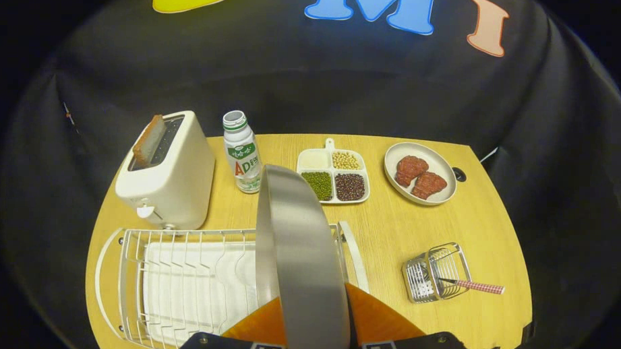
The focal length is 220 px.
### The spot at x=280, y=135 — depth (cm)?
About 61.4 cm

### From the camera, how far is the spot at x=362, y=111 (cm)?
About 63.9 cm

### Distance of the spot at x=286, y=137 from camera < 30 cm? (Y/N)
N

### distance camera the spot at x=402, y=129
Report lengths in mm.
About 701 mm

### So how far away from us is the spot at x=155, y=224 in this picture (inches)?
About 12.7 in

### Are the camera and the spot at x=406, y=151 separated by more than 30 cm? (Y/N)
Y

